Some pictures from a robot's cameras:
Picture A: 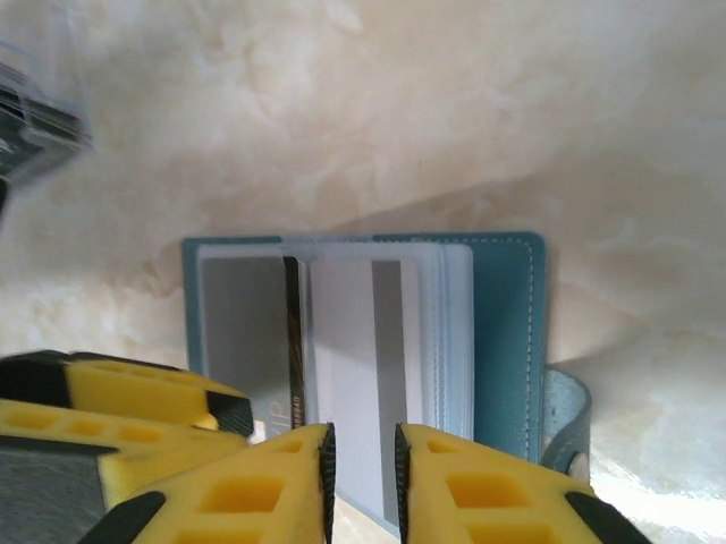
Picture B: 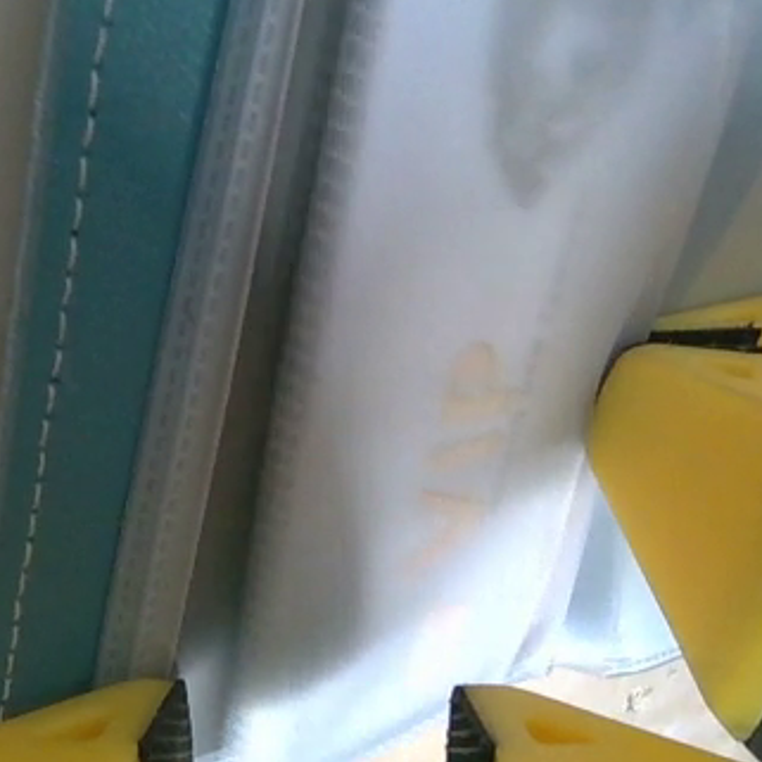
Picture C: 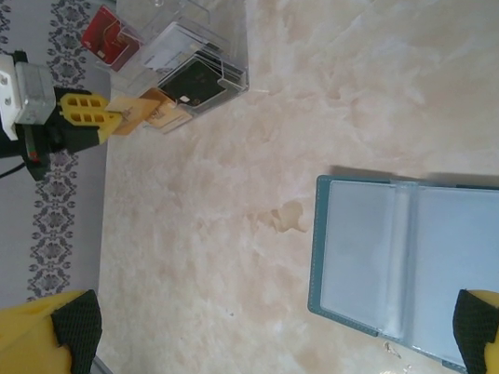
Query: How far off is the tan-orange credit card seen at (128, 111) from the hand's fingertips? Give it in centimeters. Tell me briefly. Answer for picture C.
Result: The tan-orange credit card seen at (128, 111) is 37.7 cm away.
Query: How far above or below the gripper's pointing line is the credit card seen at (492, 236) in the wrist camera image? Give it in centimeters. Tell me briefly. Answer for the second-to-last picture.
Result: Target offset 4.6 cm up.
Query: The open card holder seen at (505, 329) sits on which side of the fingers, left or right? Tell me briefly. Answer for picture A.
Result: Going by the photo, right.
